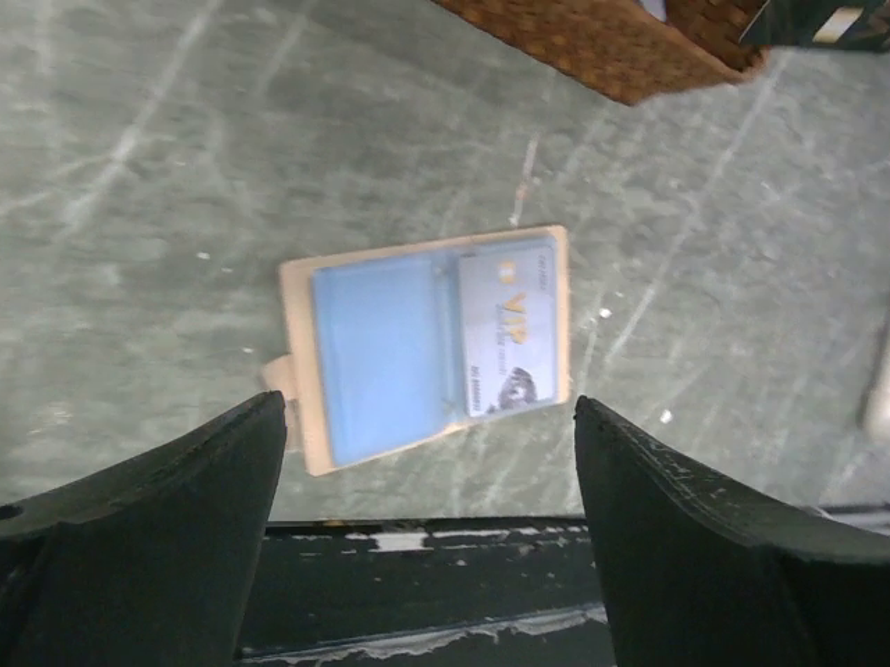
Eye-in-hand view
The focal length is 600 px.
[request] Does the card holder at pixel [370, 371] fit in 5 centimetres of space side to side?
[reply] no
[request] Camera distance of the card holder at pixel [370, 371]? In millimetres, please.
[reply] ~279 millimetres
